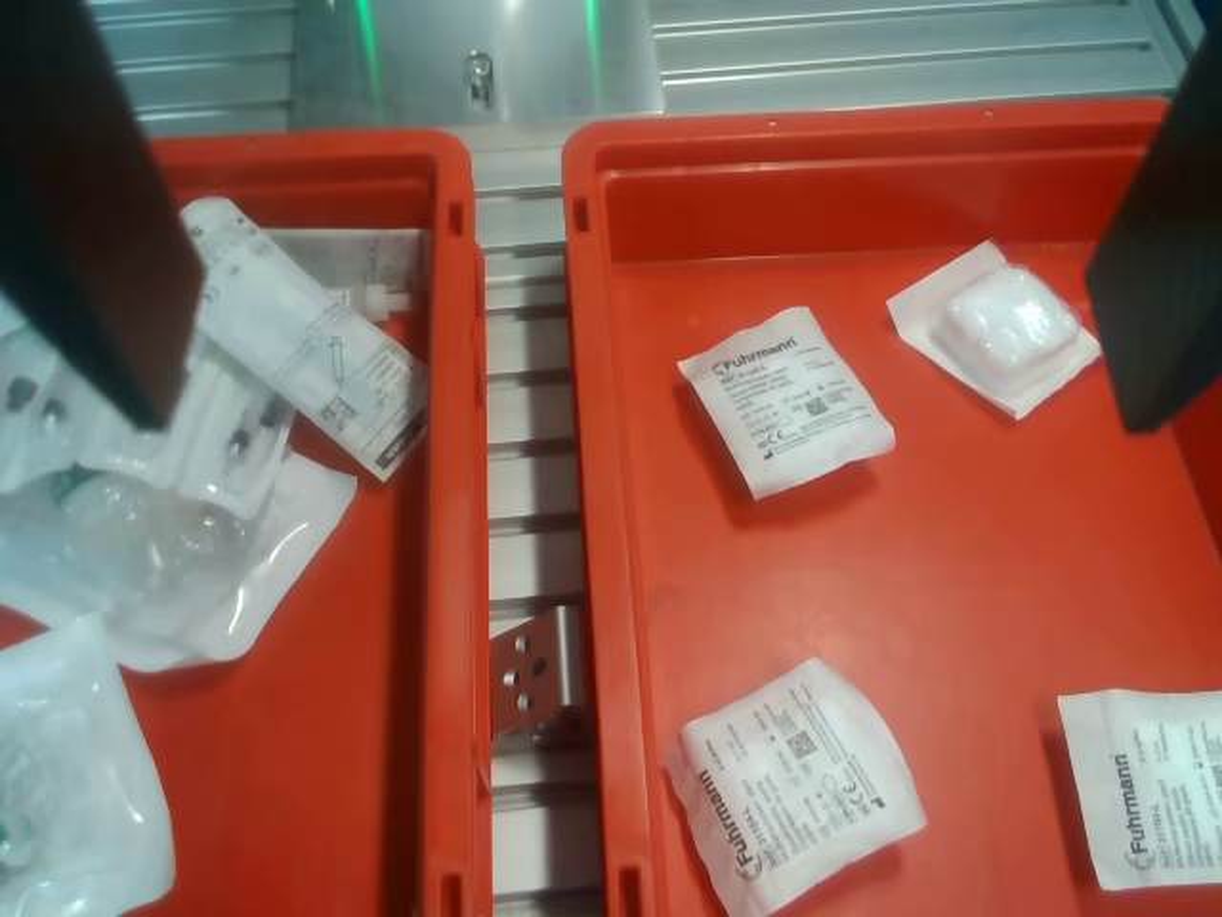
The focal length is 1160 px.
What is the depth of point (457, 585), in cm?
42.4
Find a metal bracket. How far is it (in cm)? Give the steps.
Pixel: (537, 658)
Edges: (538, 616), (538, 742)
Size in pixels = 742 − 616 = 126 px
Real size ≈ 5.0 cm
Distance = focal length × real size / size in pixels = 1160 × 5.0 / 126 = 46.0 cm
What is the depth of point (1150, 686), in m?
0.479
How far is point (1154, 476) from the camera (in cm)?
53.1
